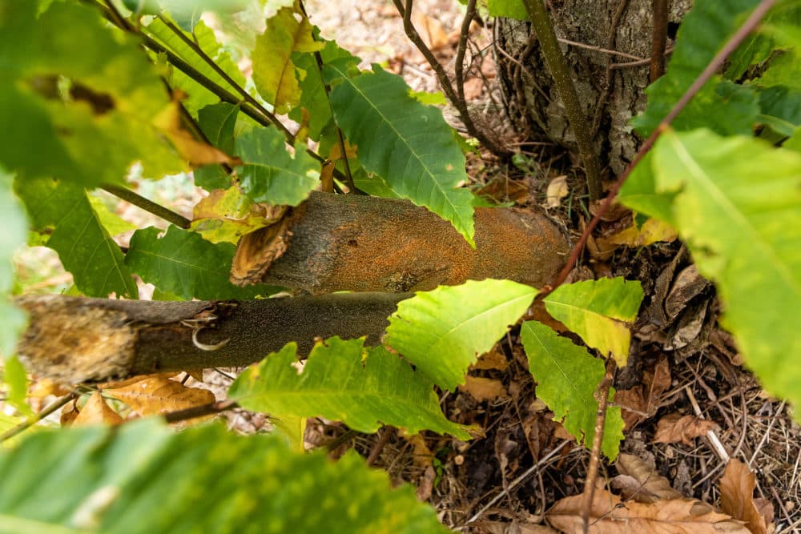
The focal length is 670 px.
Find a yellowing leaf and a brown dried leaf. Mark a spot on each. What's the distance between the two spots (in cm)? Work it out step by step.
Yellowing leaf: pixel (344, 387), depth ≈ 45.7 cm
Brown dried leaf: pixel (161, 395), depth ≈ 54.9 cm
Offset across the image ≈ 15.8 cm
Depth offset = 54.9 − 45.7 = 9.2 cm
Straight-line distance = √(offset across the image² + depth offset²) = √(15.8² + 9.2²) = 18.3 cm
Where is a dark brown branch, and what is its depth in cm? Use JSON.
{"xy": [175, 325], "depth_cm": 44.2}
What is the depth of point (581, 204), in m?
0.673
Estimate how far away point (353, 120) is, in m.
0.513
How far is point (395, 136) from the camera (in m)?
0.505
